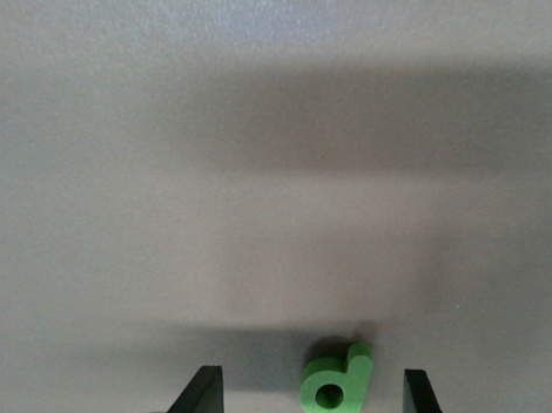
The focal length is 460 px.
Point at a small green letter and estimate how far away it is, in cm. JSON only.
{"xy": [332, 383], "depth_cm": 16.4}
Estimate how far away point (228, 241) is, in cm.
15.5
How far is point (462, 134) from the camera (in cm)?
14.1
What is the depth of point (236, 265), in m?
0.158
